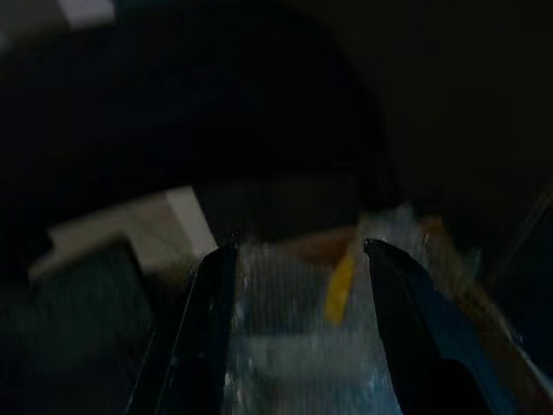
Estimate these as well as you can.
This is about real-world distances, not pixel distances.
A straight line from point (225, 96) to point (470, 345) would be 28.1 cm long.
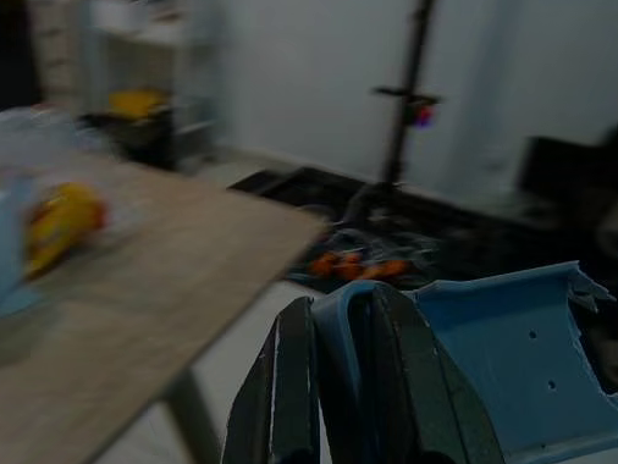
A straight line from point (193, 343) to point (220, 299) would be 5.3 cm long.
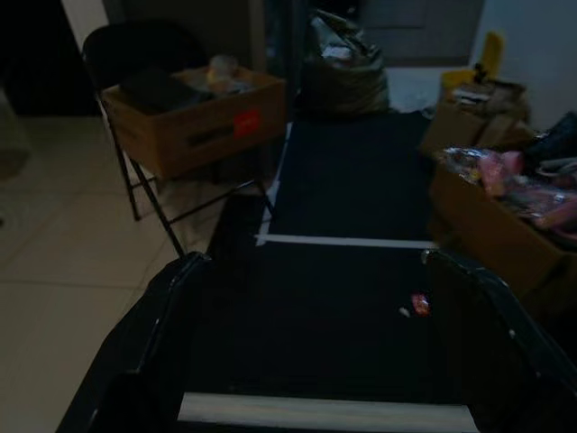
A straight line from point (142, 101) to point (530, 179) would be 112.9 cm long.
